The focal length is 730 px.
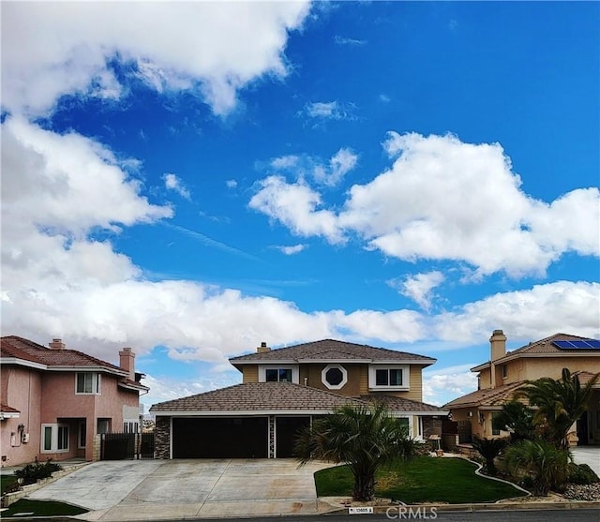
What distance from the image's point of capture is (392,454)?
2159cm

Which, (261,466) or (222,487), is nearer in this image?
(222,487)

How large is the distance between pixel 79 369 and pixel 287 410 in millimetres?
10839

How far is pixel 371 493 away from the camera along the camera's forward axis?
2233 cm

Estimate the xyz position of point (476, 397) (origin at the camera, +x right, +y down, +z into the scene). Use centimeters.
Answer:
(1036, 802, 4303)

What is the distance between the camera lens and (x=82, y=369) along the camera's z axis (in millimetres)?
37438

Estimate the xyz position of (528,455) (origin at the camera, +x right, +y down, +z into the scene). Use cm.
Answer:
(709, 605, 2280)

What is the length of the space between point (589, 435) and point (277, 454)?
16.7m

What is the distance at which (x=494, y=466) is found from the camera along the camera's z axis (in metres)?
27.4

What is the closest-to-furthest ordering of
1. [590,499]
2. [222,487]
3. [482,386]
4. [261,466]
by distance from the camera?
[590,499] < [222,487] < [261,466] < [482,386]

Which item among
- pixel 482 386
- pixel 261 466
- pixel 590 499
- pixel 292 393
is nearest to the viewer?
pixel 590 499

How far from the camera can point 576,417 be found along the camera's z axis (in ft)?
80.5

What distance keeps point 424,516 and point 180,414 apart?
61.1 feet

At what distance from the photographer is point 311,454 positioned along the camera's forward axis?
2292cm

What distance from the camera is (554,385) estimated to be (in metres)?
24.9

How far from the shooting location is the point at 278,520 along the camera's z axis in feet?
67.5

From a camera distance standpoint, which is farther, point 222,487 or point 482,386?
point 482,386

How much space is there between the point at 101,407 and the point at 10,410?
674cm

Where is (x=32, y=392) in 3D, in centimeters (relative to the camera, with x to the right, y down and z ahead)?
(-1324, 649, 3631)

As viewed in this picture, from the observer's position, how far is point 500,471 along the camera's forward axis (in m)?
26.9

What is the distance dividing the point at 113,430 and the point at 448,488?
23772 millimetres

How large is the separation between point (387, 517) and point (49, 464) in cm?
1557

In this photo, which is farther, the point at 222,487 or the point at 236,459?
the point at 236,459
